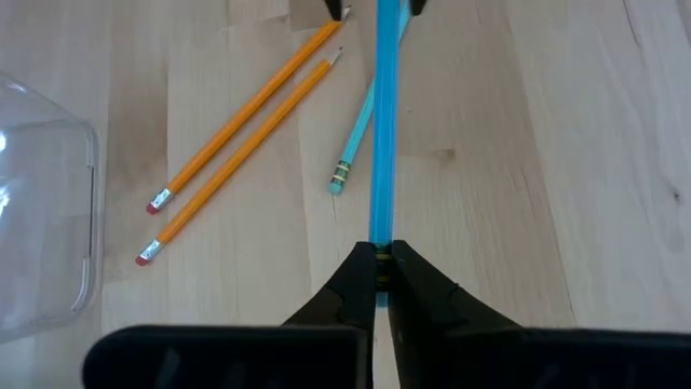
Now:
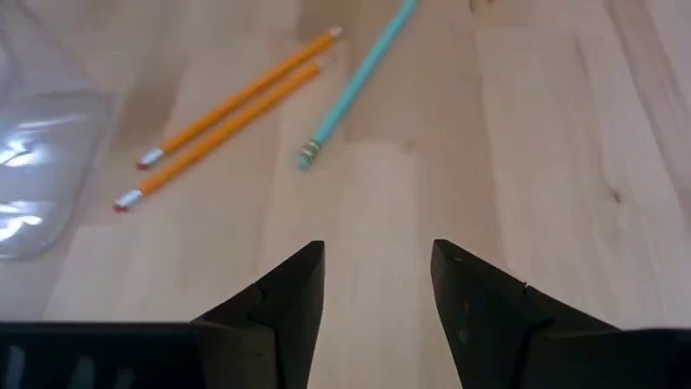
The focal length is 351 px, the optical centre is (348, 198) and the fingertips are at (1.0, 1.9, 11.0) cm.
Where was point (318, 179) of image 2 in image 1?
[354, 202]
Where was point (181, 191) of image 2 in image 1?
[205, 234]
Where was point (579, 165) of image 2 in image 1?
[634, 163]
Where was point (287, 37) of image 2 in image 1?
[282, 24]
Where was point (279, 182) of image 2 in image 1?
[310, 211]
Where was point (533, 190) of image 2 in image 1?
[588, 197]
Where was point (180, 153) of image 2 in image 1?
[191, 191]
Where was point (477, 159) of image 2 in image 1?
[525, 165]
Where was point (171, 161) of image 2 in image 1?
[183, 201]
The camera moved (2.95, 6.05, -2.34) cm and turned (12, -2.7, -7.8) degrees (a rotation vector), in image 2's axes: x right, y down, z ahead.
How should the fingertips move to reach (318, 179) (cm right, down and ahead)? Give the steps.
Match in image 1: (354, 202)
Lens distortion: small
Corrected for the turn = (354, 202) rotated by (-12, 2.7, 7.8) degrees = (365, 279)
Shift in y = 279 - 179 = 100 px
Pixels from centre = 279 - 198 = 81 px
Depth = (focal length * move down - pixels from centre * move ahead) / shift = (351 * 6.05 - 81 * (-2.34)) / 100 = (2123.55 - (-189.54)) / 100 = 2313.09 / 100 = 23.1 cm
Right of the camera = (x - centre x) * depth / focal length = (318 - 348) * 23.1 / 351 = -2.0 cm
Down from the camera = (y - centre y) * depth / focal length = (179 - 198) * 23.1 / 351 = -1.3 cm
Offset = (right, down, depth) - fingertips = (-2.0, -1.3, 23.1) - (1.0, 1.9, 11.0) = (-3.0, -3.2, 12.1) cm
Would closing now pinch that exact spot? no
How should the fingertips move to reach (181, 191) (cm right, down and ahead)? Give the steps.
Match in image 1: (205, 234)
Lens distortion: small
Corrected for the turn = (205, 234) rotated by (-12, 2.7, 7.8) degrees = (210, 290)
Shift in y = 290 - 191 = 99 px
Pixels from centre = 290 - 198 = 92 px
Depth = (focal length * move down - pixels from centre * move ahead) / shift = (351 * 6.05 - 92 * (-2.34)) / 99 = (2123.55 - (-215.28)) / 99 = 2338.83 / 99 = 23.6 cm
Right of the camera = (x - centre x) * depth / focal length = (181 - 348) * 23.6 / 351 = -11.2 cm
Down from the camera = (y - centre y) * depth / focal length = (191 - 198) * 23.6 / 351 = -0.5 cm
Offset = (right, down, depth) - fingertips = (-11.2, -0.5, 23.6) - (1.0, 1.9, 11.0) = (-12.2, -2.4, 12.6) cm
Would closing now pinch that exact spot? no
